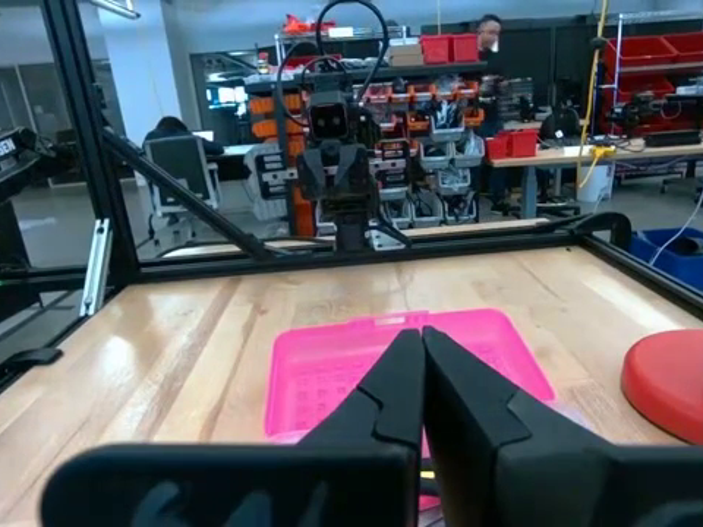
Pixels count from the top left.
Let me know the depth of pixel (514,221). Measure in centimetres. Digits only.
82.1

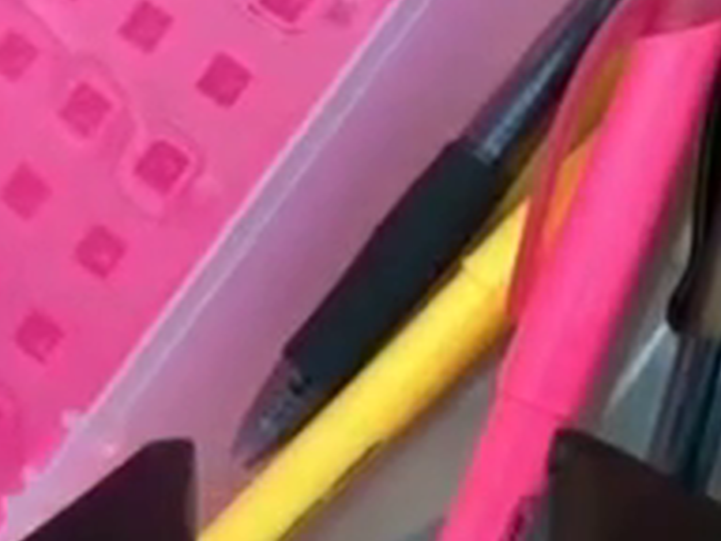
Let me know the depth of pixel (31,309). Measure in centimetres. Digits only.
19.4

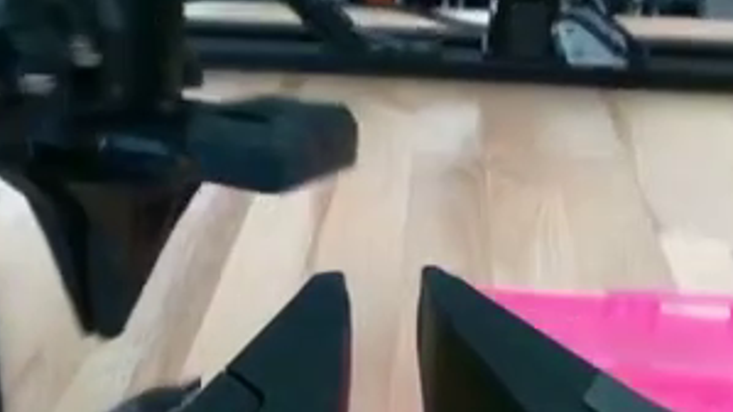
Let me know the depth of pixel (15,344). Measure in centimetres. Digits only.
36.0

